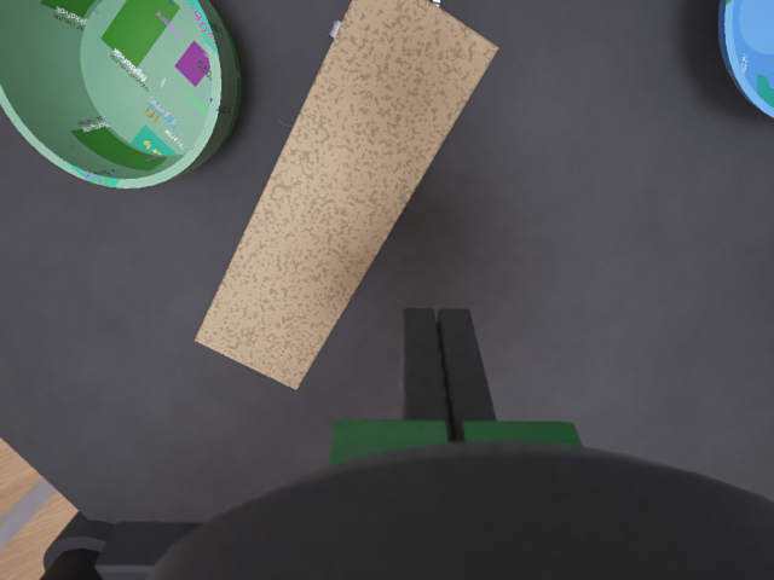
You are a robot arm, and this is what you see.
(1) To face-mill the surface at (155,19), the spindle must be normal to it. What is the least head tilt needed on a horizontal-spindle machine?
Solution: around 90°
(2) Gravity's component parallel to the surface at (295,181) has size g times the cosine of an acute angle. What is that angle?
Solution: around 90°
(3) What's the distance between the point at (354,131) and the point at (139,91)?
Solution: around 17.9 cm
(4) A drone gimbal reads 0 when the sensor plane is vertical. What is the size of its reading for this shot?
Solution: around 69°
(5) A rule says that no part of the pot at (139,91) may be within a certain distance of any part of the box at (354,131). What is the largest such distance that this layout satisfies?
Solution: around 4.6 cm
